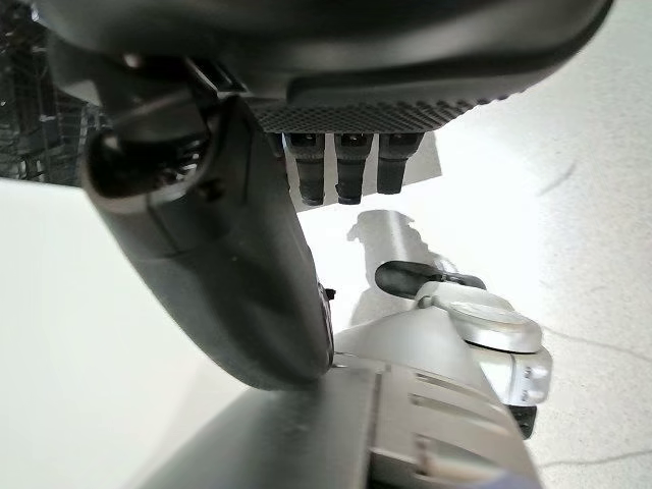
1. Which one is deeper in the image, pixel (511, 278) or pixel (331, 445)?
pixel (511, 278)
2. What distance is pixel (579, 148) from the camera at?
54.5cm
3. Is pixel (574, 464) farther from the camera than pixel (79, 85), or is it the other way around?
pixel (574, 464)
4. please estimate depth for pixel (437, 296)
31.3cm
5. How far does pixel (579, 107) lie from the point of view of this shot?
54.6cm
